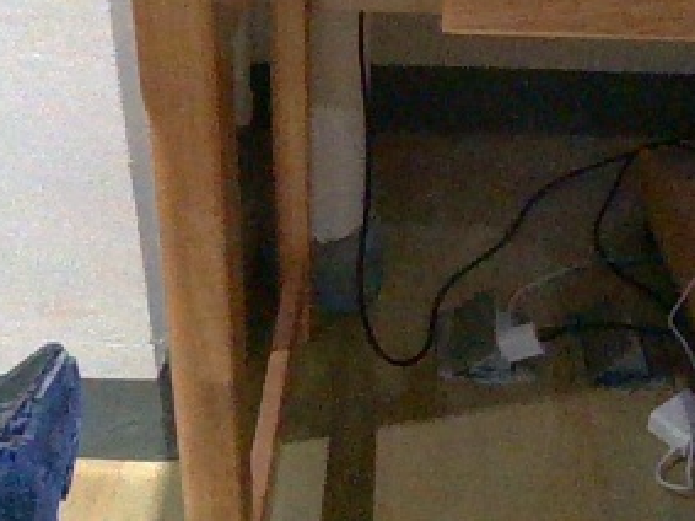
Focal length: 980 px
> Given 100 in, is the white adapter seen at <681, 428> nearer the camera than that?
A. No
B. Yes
B.
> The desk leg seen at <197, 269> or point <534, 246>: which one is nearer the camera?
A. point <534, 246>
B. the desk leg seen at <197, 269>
B.
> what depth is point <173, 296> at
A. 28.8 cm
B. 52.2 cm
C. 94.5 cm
B.
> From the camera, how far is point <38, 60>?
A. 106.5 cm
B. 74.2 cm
B.
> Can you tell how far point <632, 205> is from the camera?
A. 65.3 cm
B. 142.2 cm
B.
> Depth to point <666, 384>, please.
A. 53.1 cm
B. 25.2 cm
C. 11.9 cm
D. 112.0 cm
D.
